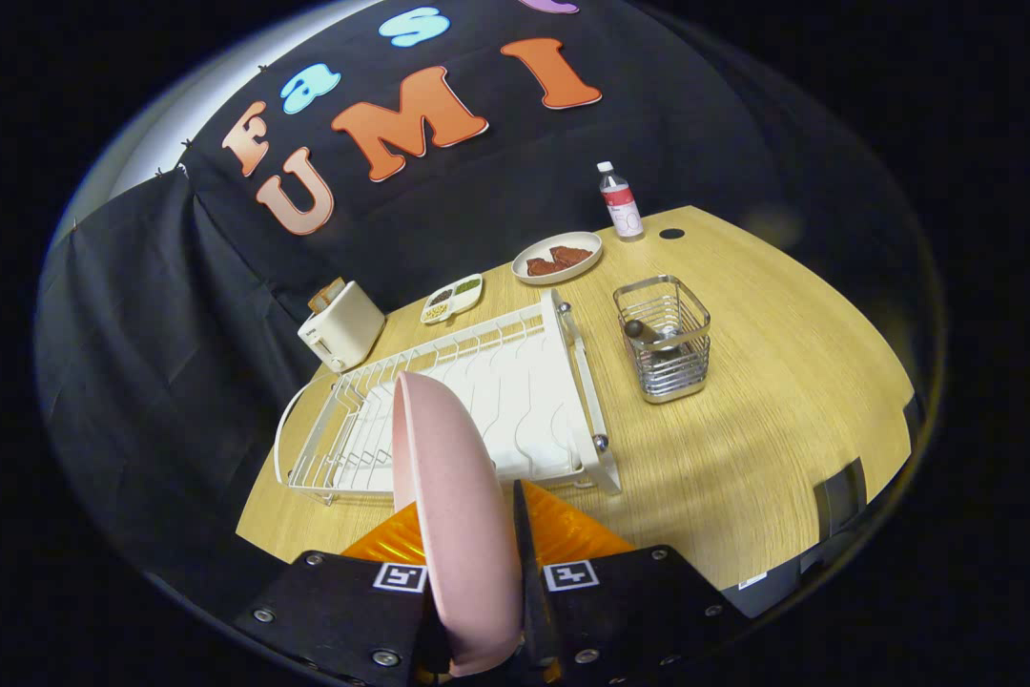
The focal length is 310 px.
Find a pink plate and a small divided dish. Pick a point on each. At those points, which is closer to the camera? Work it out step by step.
Pink plate: at (450, 495), depth ≈ 8.8 cm
Small divided dish: at (453, 298), depth ≈ 68.5 cm
Compare the depths: 8.8 < 68.5
Closer: pink plate
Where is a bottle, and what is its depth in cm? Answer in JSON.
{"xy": [621, 200], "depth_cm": 47.8}
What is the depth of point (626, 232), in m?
0.527
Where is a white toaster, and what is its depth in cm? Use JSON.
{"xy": [340, 327], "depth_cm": 62.6}
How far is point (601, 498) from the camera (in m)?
0.235
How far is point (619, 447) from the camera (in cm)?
26.4
